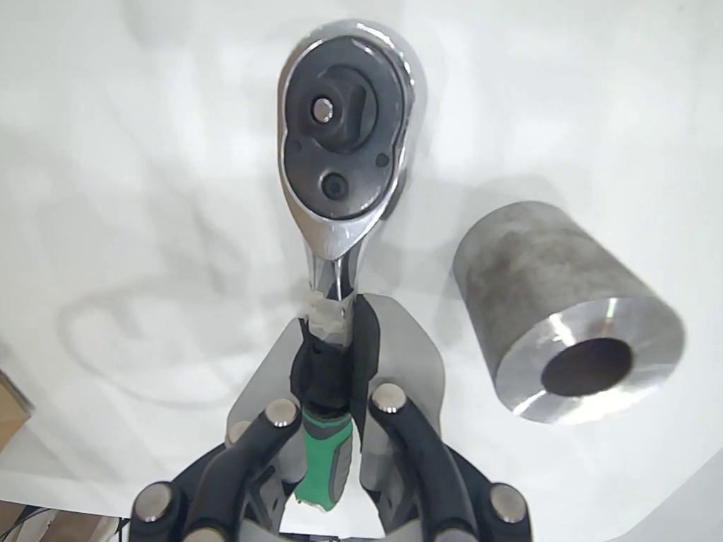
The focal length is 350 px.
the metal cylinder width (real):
3.7 centimetres.
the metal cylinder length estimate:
6.0 centimetres.
